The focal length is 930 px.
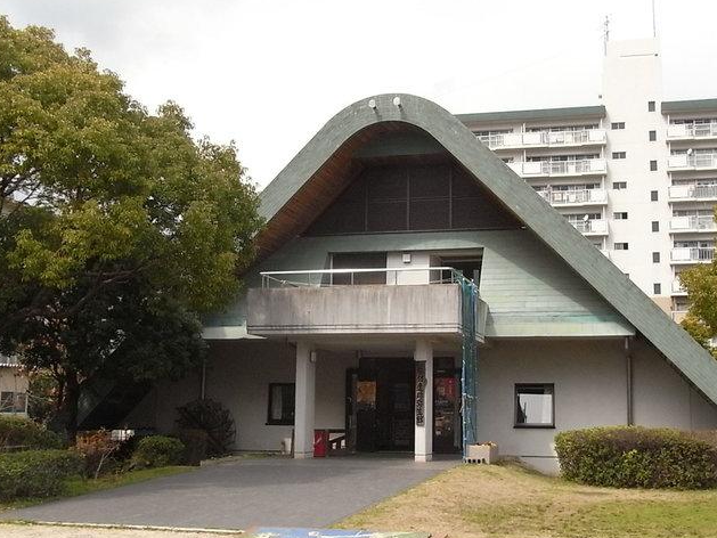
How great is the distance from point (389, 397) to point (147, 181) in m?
11.5

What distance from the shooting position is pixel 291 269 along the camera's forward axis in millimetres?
26365

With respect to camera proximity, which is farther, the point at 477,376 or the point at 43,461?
the point at 477,376

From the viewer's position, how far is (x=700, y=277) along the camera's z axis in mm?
17387

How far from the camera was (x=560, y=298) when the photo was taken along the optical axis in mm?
23668

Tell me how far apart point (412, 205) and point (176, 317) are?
7.20 m

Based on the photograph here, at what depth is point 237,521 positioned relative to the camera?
1379 cm

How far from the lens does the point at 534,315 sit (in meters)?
23.6

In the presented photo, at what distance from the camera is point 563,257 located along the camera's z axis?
2238 centimetres

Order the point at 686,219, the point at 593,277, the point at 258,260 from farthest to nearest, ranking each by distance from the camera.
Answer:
the point at 686,219, the point at 258,260, the point at 593,277

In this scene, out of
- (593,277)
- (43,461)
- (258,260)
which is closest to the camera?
(43,461)

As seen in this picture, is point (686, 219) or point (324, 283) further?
point (686, 219)

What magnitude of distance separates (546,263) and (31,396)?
65.8 feet

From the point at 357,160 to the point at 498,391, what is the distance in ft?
24.3

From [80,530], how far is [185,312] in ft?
33.7

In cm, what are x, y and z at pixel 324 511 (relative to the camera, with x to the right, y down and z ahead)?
(-52, 378, 1453)

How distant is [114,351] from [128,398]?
352cm

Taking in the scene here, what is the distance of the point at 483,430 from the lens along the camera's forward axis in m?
24.8

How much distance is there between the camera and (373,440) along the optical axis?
2560cm

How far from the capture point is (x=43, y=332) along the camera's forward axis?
2215 cm

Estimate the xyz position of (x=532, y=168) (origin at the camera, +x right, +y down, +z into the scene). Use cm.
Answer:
(1261, -730, 6614)

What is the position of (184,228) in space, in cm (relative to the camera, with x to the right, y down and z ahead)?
(-327, -76, 1774)
